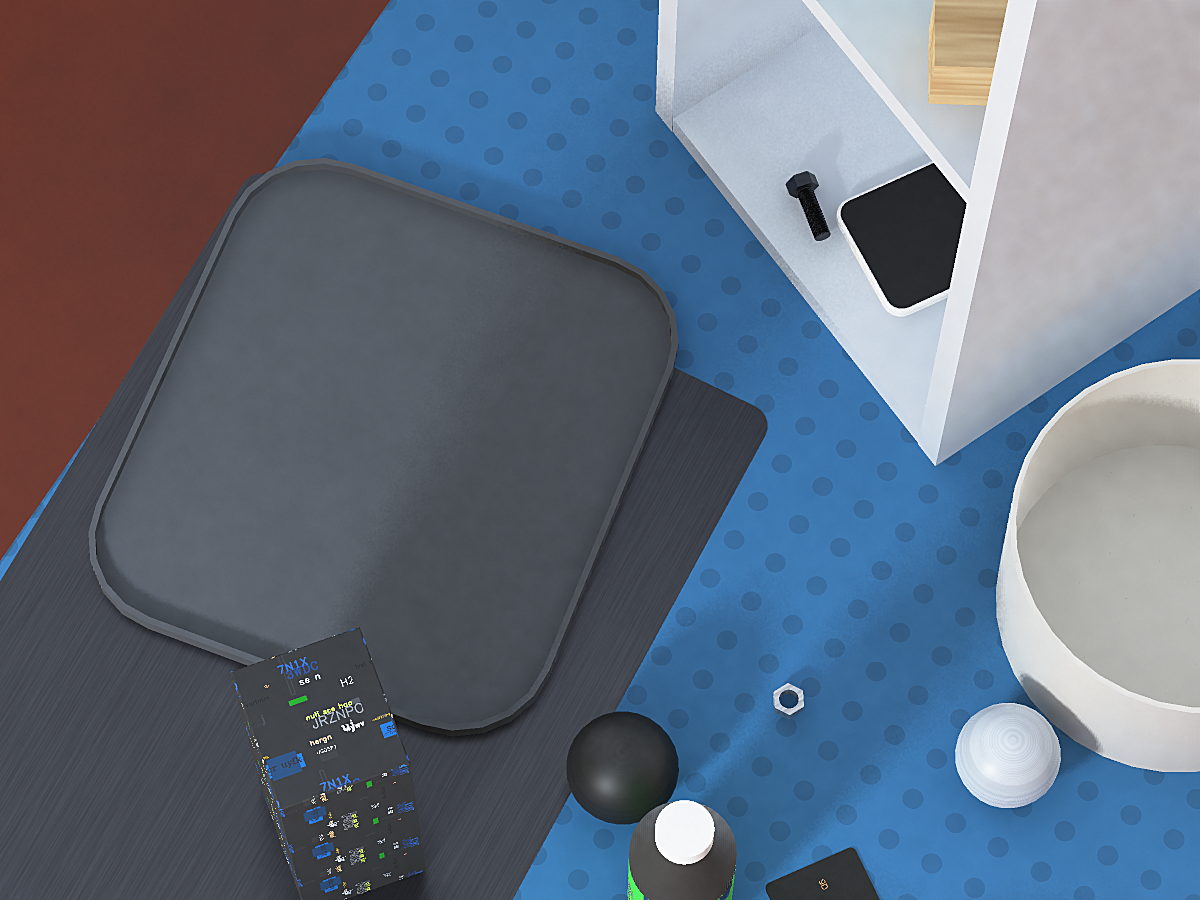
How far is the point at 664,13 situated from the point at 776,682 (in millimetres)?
374

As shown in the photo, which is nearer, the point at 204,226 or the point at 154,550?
the point at 154,550

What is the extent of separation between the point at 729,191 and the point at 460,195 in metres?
0.156

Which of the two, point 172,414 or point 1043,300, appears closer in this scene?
point 1043,300

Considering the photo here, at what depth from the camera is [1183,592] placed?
2253mm

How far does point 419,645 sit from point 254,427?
161mm

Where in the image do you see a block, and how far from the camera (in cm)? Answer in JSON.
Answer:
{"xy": [963, 50], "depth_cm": 195.9}

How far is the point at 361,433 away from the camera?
2.288 m

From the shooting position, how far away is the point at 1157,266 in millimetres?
2231

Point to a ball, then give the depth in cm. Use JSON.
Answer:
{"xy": [1007, 755], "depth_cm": 216.5}

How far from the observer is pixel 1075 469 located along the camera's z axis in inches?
89.76

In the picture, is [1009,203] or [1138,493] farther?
[1138,493]

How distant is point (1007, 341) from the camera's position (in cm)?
216.9

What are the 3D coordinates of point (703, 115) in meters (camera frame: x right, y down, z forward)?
(0.060, -0.193, 2.346)

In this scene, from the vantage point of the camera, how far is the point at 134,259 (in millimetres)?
3075

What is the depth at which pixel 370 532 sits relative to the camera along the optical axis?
2266 mm

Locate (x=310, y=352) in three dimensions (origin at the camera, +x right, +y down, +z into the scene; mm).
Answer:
(-164, -55, 2306)

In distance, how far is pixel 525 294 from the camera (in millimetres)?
2319

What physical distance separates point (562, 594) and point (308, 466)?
16.2cm
